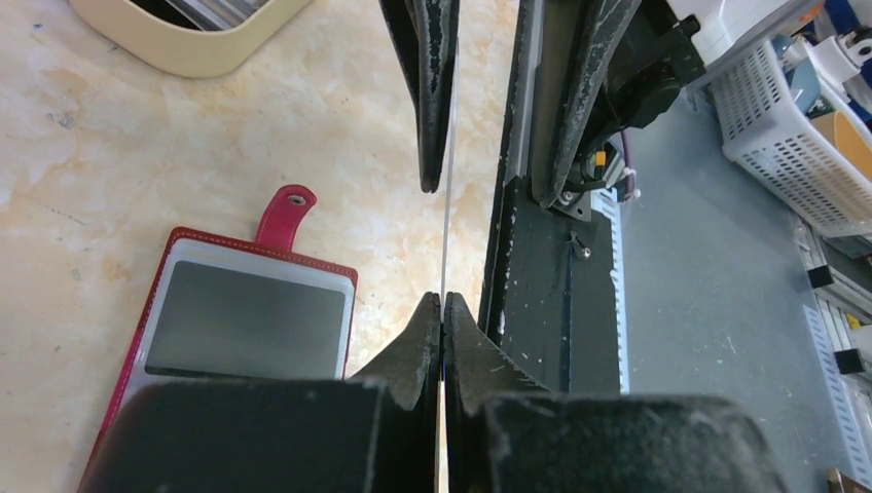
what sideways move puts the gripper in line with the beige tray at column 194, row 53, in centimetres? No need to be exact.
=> left by 14
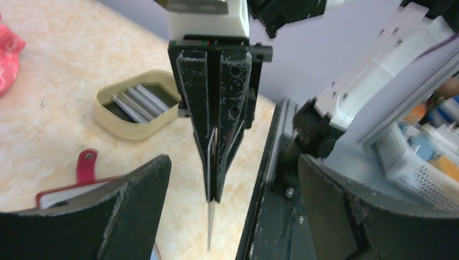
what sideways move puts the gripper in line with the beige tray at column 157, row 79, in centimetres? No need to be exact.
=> left by 16
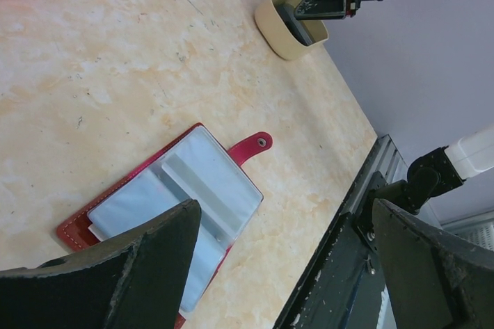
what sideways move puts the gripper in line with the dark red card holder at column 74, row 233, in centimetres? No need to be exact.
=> left by 13
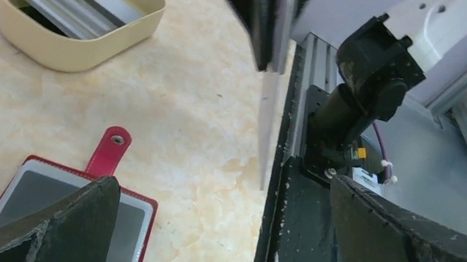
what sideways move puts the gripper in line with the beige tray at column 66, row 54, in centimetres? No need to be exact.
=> left by 14
